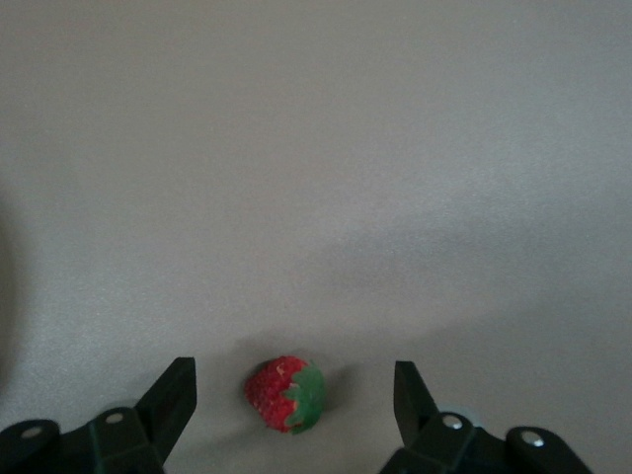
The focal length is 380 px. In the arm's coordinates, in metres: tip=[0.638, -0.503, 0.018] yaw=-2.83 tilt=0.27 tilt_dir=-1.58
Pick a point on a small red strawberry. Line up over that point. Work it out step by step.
Small red strawberry: pixel (284, 393)
Going straight down, the gripper lands at: (295, 385)
Gap right in the image ≈ -0.004 m
Gap up in the image ≈ -0.003 m
Image right, in the arm's axes = (cos(yaw), sin(yaw)) = (cos(-2.83), sin(-2.83)) = (-0.952, -0.307)
Image up, in the arm's axes = (-sin(yaw), cos(yaw)) = (0.307, -0.952)
Move = gap right × image right + gap up × image up = -0.004 × (-0.952, -0.307) + (-0.003) × (0.307, -0.952) = (0.003, 0.004) m
Target = tip + move = (0.638, -0.503) + (0.003, 0.004) = (0.641, -0.499) m
Length of the move = √(0.003² + 0.004²) = 0.005 m
Lined up before the move (within 0.02 m)? 0.005 < 0.02, so yes
